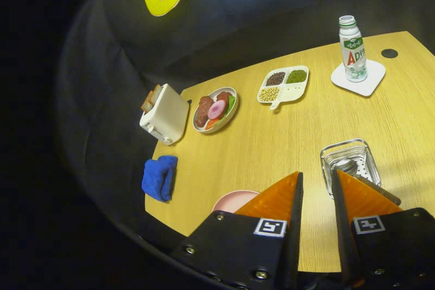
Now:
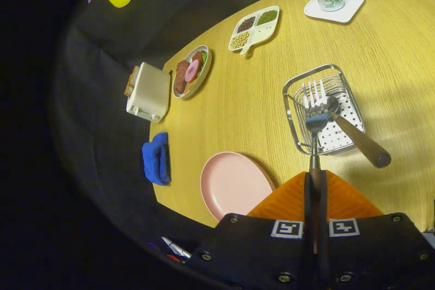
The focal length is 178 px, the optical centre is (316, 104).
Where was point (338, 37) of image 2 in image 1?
[359, 109]
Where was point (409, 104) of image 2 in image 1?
[412, 169]
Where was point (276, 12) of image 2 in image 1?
[305, 73]
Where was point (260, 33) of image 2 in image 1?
[289, 91]
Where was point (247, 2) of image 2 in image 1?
[277, 53]
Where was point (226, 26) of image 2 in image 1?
[254, 73]
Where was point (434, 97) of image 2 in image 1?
[431, 163]
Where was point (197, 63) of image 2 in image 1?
[223, 104]
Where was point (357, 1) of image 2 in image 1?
[378, 74]
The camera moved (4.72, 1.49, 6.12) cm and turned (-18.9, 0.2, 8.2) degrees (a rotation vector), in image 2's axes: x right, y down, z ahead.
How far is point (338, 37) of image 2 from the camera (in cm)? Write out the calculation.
Same point in image 1: (359, 109)
Lens distortion: too large to triangulate
Estimated depth ≈ 32.6 cm
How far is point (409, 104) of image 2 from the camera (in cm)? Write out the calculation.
Same point in image 1: (412, 169)
Lens distortion: too large to triangulate
Estimated depth ≈ 22.6 cm
